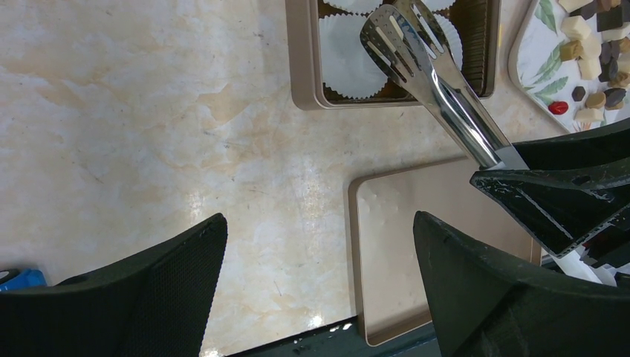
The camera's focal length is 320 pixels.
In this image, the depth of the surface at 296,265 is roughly 332 mm.
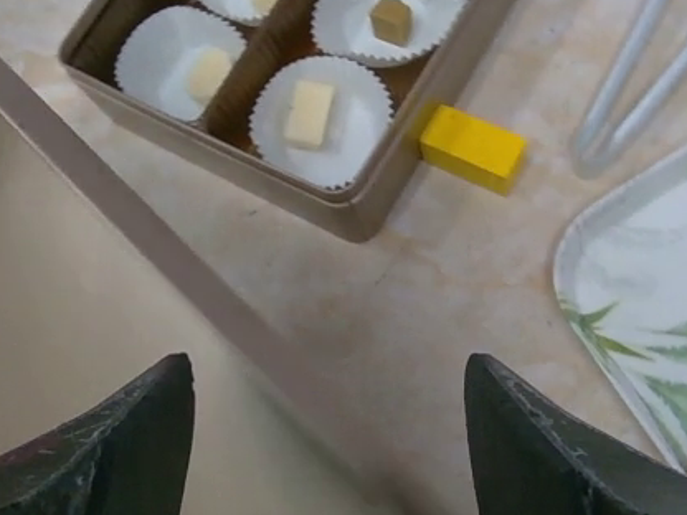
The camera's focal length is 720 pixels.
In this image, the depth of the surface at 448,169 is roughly 387 mm.
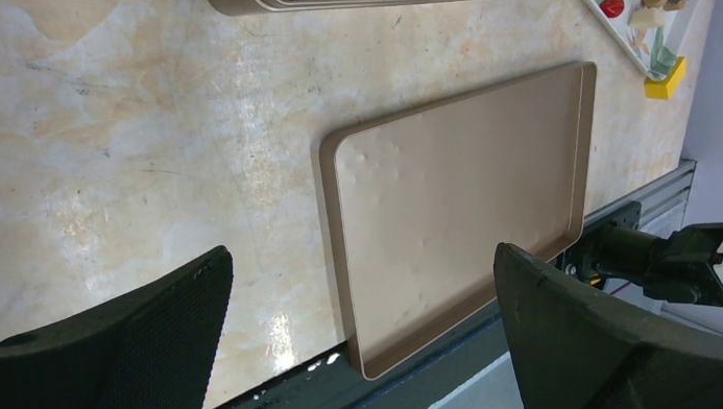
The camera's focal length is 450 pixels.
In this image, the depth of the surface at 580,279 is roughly 560 mm.
